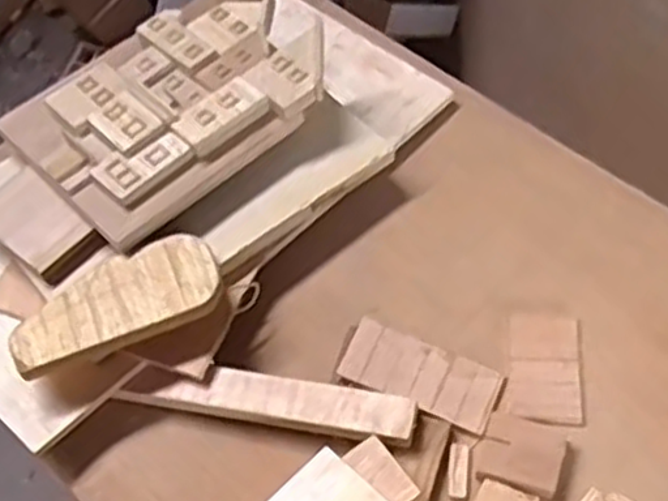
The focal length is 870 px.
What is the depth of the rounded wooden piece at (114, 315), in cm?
69.8
